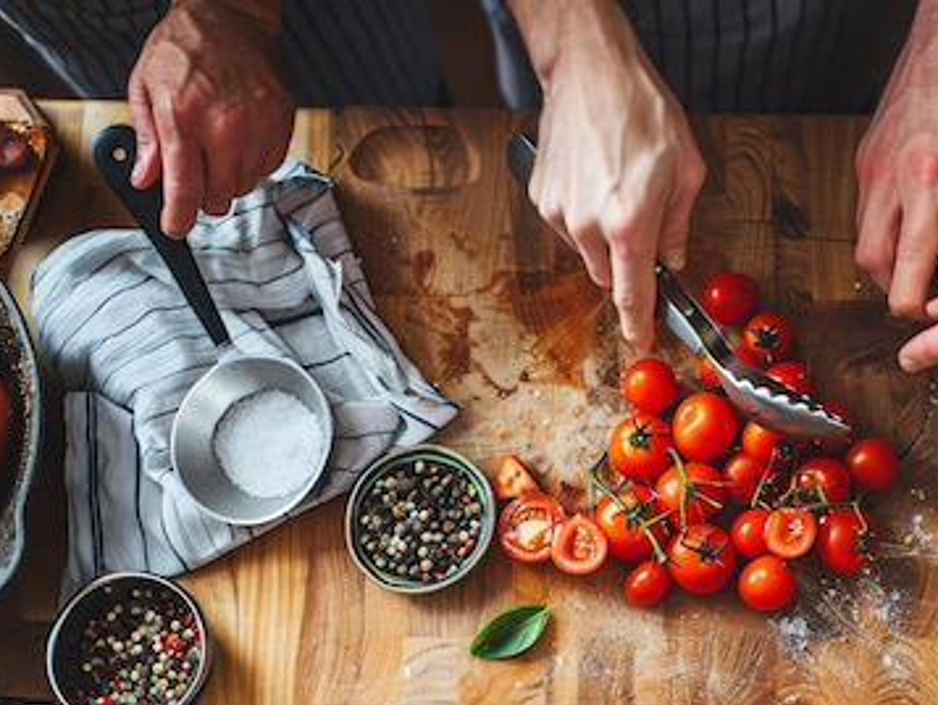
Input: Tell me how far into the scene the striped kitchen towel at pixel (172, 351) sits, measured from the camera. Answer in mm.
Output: Roughly 962 mm
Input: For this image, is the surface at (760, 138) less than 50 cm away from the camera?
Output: No
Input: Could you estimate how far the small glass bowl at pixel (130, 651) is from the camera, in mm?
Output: Roughly 936 mm
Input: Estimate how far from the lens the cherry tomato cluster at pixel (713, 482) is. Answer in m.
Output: Roughly 0.950 m
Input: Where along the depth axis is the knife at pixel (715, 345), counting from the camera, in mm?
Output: Roughly 927 mm
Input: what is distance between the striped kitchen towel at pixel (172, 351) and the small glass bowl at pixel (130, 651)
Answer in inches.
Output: Roughly 6.0 in
